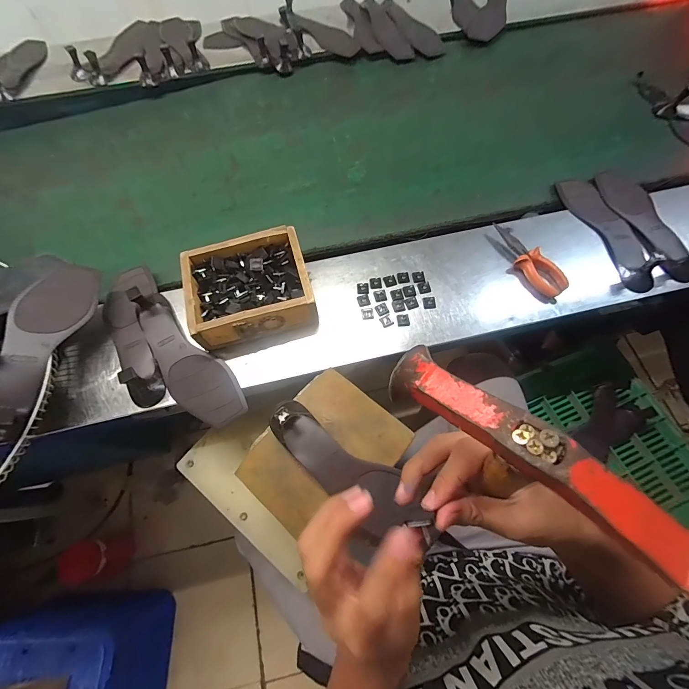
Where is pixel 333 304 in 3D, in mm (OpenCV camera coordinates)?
(-18, -67, 548)

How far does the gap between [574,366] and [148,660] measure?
138.4 cm

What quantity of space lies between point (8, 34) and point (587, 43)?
1.964 m

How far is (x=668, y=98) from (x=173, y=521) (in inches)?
70.03

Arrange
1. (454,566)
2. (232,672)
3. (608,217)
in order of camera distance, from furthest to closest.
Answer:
1. (232,672)
2. (608,217)
3. (454,566)

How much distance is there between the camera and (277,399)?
60.0cm

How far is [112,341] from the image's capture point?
1.702 ft

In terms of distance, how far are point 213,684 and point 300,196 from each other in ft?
4.742

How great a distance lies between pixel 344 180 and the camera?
2.162 feet

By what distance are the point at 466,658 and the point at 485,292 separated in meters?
0.455

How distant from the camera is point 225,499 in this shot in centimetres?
53.8

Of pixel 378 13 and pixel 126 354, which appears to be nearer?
pixel 126 354

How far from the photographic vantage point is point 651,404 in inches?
26.60

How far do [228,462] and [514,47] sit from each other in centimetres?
107.7

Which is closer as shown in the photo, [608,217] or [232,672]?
[608,217]

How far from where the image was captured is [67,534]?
119.8 centimetres

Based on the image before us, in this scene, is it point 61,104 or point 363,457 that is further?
point 61,104

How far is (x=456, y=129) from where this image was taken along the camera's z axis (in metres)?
0.702

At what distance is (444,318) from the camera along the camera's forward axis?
527mm

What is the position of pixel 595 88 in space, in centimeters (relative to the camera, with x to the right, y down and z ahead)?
(55.7, -56.9, 73.8)

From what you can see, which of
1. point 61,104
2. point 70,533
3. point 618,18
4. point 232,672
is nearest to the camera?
point 618,18

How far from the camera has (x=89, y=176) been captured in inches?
28.09

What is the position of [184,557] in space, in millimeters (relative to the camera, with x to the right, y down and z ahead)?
(-551, 733, 1141)
